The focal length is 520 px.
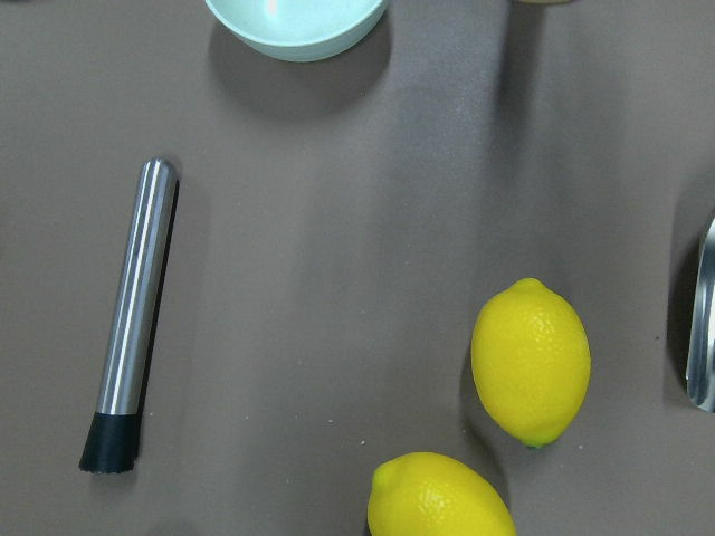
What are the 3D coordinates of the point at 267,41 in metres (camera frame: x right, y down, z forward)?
(-0.057, -0.140, 0.322)

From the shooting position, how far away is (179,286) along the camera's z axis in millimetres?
359

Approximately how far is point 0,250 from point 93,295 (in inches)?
3.24

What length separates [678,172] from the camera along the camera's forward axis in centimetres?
34.0

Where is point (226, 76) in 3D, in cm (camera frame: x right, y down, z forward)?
(-9.8, -14.0, 38.1)

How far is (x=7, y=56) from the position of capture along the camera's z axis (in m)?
0.402

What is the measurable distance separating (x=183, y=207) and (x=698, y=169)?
13.79 inches

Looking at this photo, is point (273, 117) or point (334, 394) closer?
point (334, 394)

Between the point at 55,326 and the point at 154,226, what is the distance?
0.103 metres

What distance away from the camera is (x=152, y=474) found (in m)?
0.339

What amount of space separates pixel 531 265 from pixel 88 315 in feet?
1.000

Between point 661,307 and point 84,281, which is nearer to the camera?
point 661,307

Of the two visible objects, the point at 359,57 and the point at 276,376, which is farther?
the point at 359,57

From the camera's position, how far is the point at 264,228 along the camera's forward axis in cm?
36.0

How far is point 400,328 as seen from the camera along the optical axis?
1.117ft

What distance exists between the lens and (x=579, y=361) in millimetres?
273

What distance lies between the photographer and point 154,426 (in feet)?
1.130

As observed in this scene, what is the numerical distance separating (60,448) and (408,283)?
0.852ft

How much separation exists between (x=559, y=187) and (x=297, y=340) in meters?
0.203

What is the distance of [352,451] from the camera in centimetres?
33.1

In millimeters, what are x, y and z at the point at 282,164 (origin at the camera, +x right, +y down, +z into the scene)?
(-54, -72, 366)
